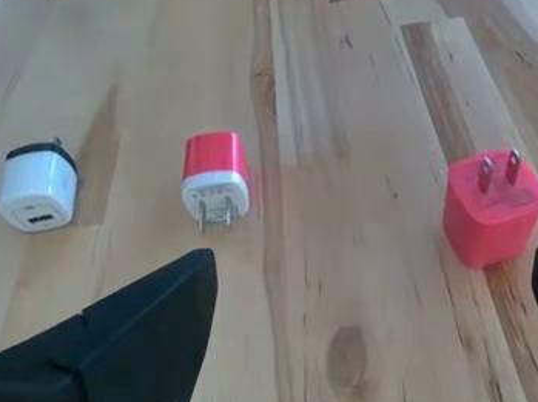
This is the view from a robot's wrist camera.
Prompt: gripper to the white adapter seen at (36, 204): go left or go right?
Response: Left

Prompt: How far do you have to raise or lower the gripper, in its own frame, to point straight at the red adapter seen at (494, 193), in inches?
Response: Down: 0.8 inches

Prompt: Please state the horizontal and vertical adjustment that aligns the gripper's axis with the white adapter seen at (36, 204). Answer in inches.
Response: Left: 6.3 inches, down: 1.6 inches

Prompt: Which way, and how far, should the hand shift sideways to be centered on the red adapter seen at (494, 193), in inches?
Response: Right: 2.1 inches

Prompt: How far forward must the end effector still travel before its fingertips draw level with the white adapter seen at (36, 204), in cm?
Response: 12.8 centimetres

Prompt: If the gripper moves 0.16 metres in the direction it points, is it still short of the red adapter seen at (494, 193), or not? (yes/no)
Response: No

